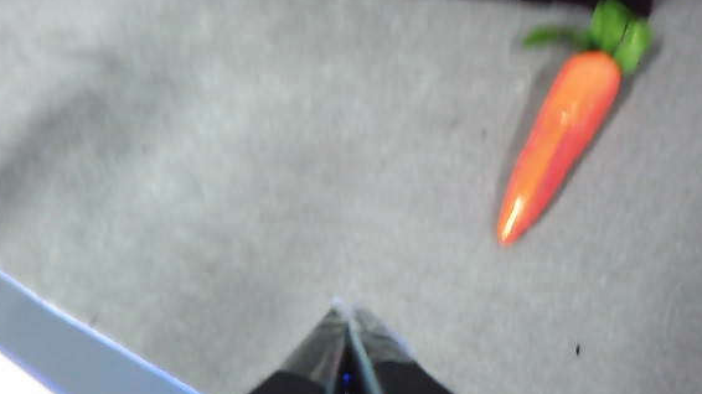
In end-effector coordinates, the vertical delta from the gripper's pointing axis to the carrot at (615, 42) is 41 millimeters up.
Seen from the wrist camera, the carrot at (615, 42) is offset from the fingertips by 182 millimeters to the right.
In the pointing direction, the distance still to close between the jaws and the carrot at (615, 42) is 281 millimeters.
